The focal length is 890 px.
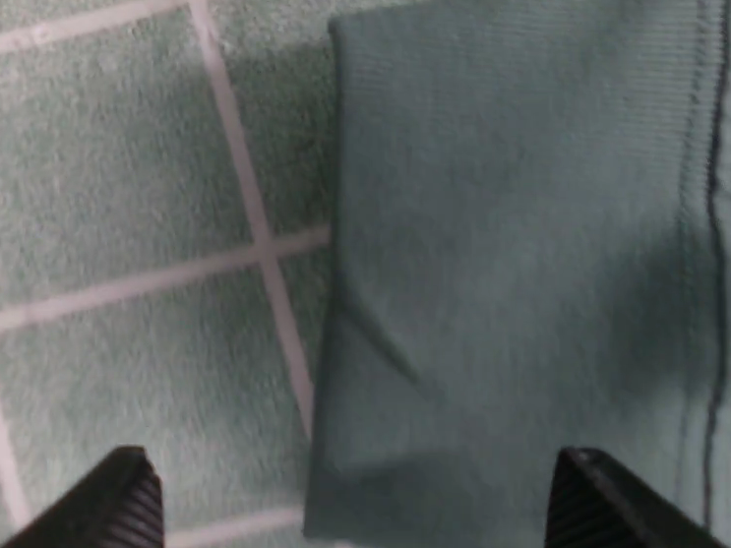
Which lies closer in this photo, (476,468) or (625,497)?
(625,497)

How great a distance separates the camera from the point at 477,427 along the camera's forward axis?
0.430 feet

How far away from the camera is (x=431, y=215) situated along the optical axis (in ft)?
0.423

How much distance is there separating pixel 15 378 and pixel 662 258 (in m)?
0.101

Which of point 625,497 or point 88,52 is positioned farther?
point 88,52

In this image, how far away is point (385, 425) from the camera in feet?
0.431

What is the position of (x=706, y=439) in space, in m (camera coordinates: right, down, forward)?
(0.050, 0.024, 0.131)

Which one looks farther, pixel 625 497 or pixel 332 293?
pixel 332 293

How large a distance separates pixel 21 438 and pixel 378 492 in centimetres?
5.8

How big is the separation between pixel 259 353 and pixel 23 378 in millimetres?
38

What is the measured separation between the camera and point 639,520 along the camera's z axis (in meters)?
0.093

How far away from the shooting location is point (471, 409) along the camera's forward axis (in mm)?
131

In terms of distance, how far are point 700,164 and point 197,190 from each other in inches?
2.96

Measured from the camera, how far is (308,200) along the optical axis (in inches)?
5.50

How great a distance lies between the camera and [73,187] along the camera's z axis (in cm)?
14.0

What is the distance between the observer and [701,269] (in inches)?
5.08

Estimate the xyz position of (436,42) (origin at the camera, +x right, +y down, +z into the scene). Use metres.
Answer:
(0.010, -0.033, 0.129)

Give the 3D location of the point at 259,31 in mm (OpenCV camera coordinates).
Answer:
(-17, -38, 140)

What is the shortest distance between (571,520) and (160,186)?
7.9 cm

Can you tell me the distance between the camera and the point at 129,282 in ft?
0.459
